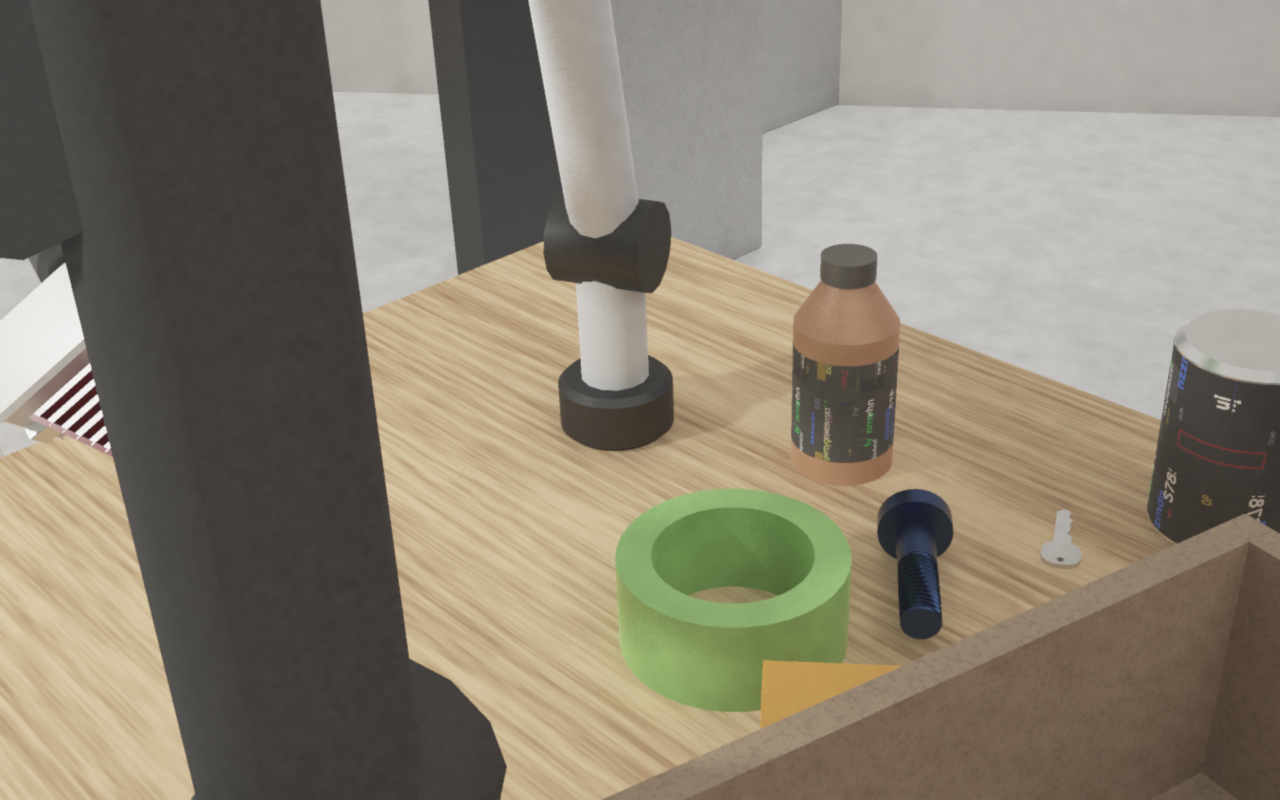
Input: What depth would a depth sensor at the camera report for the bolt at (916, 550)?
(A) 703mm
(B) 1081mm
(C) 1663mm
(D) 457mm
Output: A
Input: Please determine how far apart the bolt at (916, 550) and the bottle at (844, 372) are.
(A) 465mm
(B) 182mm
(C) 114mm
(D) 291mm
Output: C
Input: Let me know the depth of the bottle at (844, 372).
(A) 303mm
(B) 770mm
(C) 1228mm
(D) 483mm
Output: B
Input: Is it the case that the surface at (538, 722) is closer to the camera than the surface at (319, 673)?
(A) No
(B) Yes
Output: A
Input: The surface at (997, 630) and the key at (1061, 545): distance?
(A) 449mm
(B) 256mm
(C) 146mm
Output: B
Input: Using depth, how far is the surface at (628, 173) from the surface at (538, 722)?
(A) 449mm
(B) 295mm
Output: B
